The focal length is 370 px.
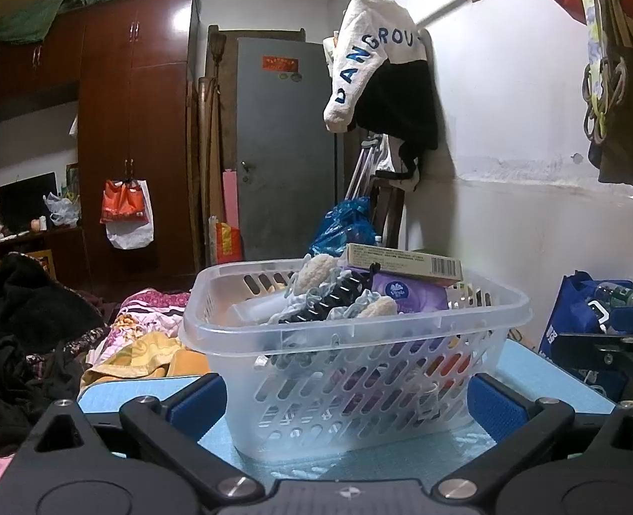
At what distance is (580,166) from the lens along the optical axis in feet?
2.445

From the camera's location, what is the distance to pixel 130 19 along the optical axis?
1.895 meters

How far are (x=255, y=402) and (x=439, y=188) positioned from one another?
1.347 m

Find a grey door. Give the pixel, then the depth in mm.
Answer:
(281, 147), 2664 mm

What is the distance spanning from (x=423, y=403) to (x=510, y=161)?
97.8cm

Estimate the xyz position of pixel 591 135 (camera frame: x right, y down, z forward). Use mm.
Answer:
(526, -256, 554)

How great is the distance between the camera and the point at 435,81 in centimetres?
135.5

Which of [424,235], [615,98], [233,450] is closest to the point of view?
[233,450]

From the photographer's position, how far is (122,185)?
2130 millimetres

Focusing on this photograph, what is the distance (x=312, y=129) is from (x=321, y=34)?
0.899 metres

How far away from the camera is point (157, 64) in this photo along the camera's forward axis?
2041 mm

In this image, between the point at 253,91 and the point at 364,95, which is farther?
the point at 253,91

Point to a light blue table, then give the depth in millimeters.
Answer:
(536, 372), 394 millimeters

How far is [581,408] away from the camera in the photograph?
0.307m

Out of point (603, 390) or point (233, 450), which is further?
point (603, 390)

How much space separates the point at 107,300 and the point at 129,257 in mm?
344

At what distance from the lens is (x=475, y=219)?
1210 millimetres

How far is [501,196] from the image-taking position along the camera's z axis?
1.069 m

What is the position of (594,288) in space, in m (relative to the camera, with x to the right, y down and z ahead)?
(0.630, 0.057, 0.675)

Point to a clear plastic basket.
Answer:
(496, 309)
